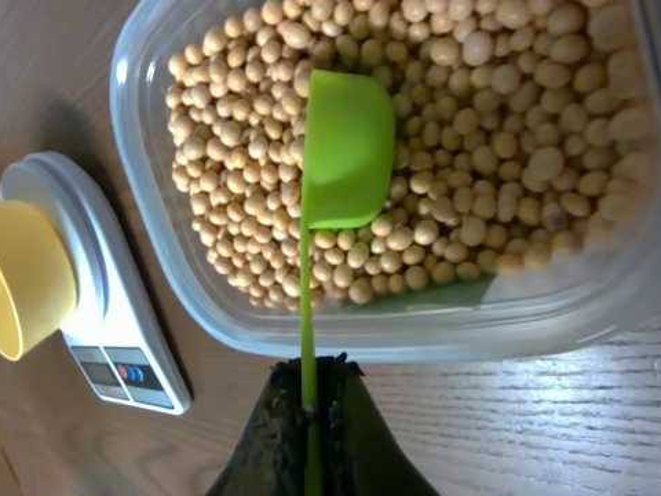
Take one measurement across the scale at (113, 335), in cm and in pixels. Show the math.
Real size ≈ 21.6 cm
Edge pixels: (34, 155), (150, 409)
Size in the image = √((150 − 34)² + (409 − 155)²) = 279 px
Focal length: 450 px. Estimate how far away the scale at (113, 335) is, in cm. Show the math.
Depth = focal length × real size / size in the image = 450 × 21.6 / 279 = 34.8 cm
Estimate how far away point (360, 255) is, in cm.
13.1
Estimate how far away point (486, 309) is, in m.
0.103
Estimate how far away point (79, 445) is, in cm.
57.8
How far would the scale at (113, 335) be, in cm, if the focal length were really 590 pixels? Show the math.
Depth = focal length × real size / size in the image = 590 × 21.6 / 279 = 45.7 cm
